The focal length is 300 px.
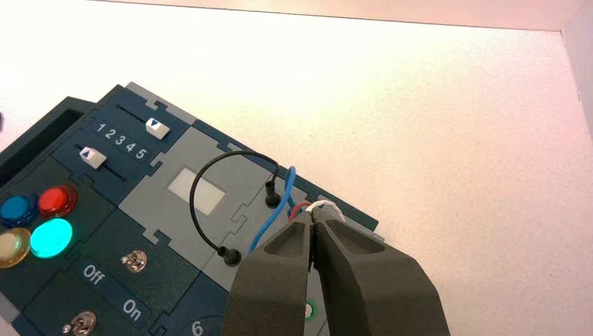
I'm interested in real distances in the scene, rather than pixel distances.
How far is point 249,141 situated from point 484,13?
314mm

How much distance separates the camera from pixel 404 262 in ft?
0.271

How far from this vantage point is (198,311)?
0.728 feet

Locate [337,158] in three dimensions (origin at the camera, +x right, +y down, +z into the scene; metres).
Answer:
(0.041, -0.008, 0.293)

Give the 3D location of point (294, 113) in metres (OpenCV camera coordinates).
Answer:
(-0.001, -0.056, 0.320)

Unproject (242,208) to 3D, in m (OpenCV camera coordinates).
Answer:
(-0.045, 0.037, 0.256)

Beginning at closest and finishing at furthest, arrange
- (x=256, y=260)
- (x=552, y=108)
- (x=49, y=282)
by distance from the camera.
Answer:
(x=256, y=260), (x=49, y=282), (x=552, y=108)

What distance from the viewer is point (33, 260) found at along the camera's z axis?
24.6 cm

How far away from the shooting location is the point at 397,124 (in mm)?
307

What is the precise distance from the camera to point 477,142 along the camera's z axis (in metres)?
0.292

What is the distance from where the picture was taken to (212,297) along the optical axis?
0.226 meters

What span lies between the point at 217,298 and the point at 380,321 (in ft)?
0.608

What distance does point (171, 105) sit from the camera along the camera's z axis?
1.017 ft

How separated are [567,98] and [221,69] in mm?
380

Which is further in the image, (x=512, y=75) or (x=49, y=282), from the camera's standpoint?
(x=512, y=75)

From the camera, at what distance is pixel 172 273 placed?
235 millimetres

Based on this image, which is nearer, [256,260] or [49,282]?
[256,260]

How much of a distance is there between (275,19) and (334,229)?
35.8 centimetres

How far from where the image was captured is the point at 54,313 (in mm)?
227

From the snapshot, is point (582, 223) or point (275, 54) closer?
point (582, 223)

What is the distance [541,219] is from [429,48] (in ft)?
0.706

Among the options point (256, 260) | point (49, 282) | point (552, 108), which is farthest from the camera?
point (552, 108)

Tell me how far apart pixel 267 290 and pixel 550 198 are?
0.304 m
